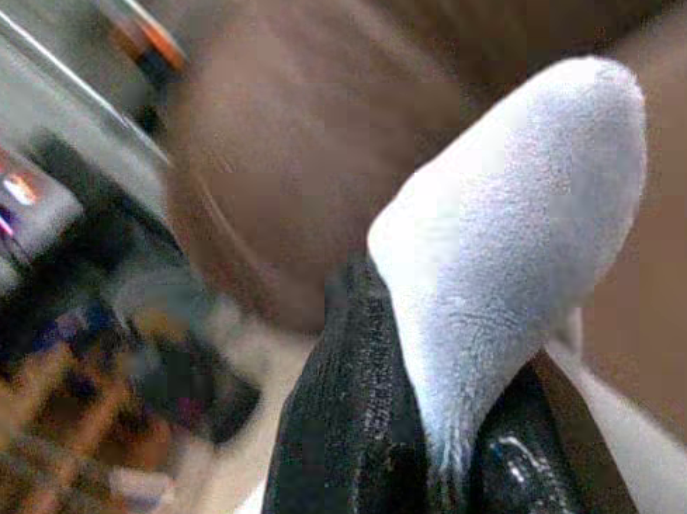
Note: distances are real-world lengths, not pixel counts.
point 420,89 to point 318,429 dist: 519 mm
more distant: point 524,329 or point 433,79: point 433,79
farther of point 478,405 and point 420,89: point 420,89
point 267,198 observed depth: 509 mm
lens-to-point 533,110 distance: 66 mm
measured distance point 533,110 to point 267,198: 453 mm
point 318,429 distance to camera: 61 mm
